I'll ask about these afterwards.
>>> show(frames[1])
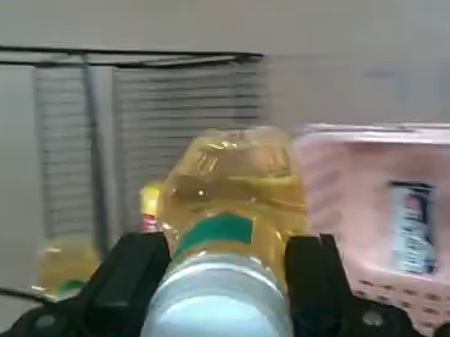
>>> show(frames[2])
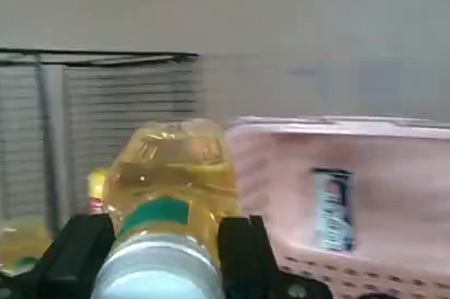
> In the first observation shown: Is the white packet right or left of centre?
right
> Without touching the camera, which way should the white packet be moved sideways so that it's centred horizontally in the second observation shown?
left
